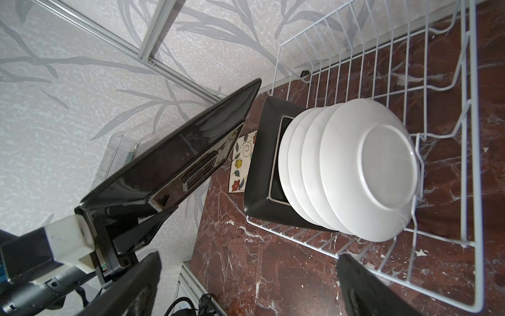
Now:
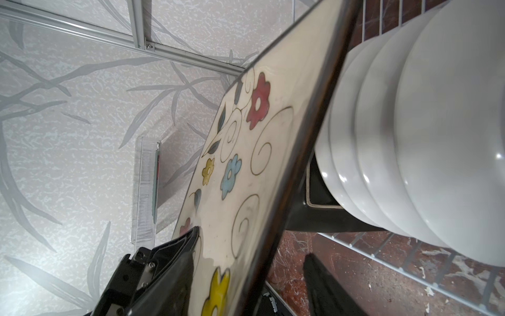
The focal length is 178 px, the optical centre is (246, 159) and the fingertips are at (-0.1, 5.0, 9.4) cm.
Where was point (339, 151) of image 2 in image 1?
[291, 162]
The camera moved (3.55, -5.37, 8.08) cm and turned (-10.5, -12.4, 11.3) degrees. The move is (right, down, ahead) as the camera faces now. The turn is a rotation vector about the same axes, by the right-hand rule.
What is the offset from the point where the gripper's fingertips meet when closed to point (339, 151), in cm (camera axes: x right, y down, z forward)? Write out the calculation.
Same point in image 1: (291, 162)
Lens distortion: small
Without the rotation = (291, 162) rotated by (10.5, 12.4, -11.3) degrees = (333, 114)
Disparity in y = 114 - 151 = -37 px
Pixels from centre = 114 - 159 = -45 px
Depth = (focal length * move down - pixels from centre * move ahead) / disparity = (178 * (-5.37) - (-45) * 8.08) / (-37) = (-955.86 - (-363.6)) / (-37) = -592.26 / (-37) = 16.0 cm
Right of the camera = (x - centre x) * depth / focal length = (339 - 246) * 16.0 / 178 = 8.4 cm
Down from the camera = (y - centre y) * depth / focal length = (151 - 159) * 16.0 / 178 = -0.7 cm
From the fingertips = (right, down, depth) - fingertips = (8.4, -0.7, 16.0) - (-0.1, 5.0, 9.4) = (8.5, -5.7, 6.6) cm
Between the fingers? no
